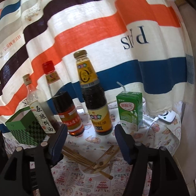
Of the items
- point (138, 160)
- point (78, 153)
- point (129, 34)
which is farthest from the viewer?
point (78, 153)

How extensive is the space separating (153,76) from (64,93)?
0.748 feet

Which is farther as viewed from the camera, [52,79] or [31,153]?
[52,79]

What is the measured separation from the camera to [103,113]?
239 mm

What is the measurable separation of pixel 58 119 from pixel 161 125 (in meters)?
0.37

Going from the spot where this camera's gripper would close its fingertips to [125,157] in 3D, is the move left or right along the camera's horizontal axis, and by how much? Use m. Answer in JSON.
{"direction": "right", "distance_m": 0.036}

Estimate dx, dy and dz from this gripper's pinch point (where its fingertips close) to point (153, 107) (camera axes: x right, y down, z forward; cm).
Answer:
(12.8, -2.3, 4.3)

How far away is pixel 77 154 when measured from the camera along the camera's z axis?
0.25 m

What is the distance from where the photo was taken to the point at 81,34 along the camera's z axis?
18.9 cm

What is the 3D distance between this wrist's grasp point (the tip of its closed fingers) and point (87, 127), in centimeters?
20.9

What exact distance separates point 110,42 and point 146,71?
0.12 meters

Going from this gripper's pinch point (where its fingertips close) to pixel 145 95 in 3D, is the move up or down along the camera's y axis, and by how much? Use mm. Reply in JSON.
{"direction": "up", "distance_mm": 49}

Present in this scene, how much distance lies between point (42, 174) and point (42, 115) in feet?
0.90

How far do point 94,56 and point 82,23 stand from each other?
99mm

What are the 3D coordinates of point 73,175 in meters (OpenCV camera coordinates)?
(-0.091, 0.311, 0.266)

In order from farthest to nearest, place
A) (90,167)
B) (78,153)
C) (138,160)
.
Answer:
(78,153)
(90,167)
(138,160)

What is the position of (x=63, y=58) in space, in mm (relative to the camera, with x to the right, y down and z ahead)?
(-89, -106, 217)

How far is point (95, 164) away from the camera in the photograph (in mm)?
234

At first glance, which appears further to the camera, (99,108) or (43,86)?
(43,86)

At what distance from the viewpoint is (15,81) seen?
0.26 meters

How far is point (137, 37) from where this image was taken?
0.13 m

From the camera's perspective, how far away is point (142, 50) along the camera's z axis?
5.34 inches

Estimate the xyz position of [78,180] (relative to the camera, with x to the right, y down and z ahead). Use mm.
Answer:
(-66, 312, 241)

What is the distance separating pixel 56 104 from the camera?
25.7 cm

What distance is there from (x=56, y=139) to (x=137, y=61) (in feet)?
0.78

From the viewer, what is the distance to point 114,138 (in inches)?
9.93

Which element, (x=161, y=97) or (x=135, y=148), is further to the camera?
(x=161, y=97)
